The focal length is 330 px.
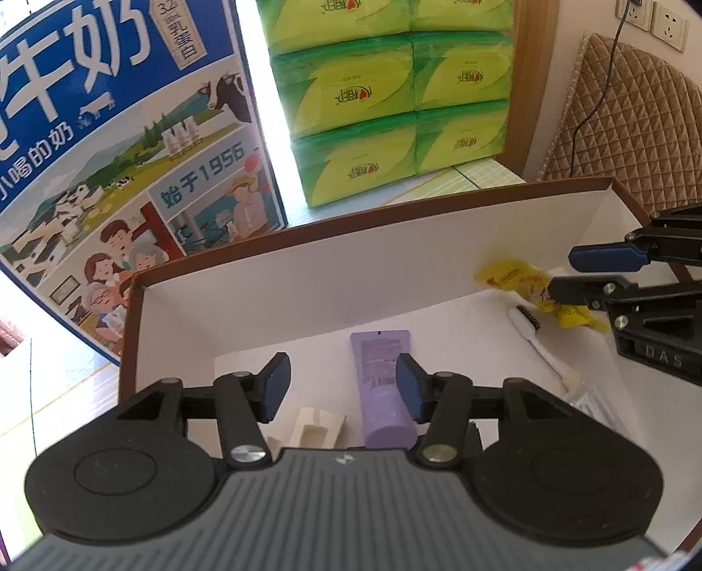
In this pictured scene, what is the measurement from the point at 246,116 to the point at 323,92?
0.247ft

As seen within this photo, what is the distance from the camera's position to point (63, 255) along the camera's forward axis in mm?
159

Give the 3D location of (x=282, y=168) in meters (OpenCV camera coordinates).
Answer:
(-0.060, -0.108, 0.302)

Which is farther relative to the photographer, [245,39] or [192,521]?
[245,39]

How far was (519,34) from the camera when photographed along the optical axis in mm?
420

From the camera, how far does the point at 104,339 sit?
0.218 m

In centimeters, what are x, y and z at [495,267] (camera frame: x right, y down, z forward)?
(11.9, -1.0, 23.9)

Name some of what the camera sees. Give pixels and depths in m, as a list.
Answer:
- yellow snack packet (513, 275): 0.234 m
- white brush (538, 346): 0.230 m
- purple tube (380, 373): 0.192 m
- blue milk carton (132, 154): 0.168 m

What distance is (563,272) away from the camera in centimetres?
27.0

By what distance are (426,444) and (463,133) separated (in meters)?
0.358

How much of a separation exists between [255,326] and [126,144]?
0.155 m

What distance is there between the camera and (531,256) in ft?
0.791

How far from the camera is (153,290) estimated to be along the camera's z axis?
170mm

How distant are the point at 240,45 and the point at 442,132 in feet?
0.761

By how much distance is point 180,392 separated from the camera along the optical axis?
0.084m

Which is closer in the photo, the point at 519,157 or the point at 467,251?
the point at 467,251

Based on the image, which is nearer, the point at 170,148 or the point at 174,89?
the point at 174,89

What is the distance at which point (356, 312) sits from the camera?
0.245m
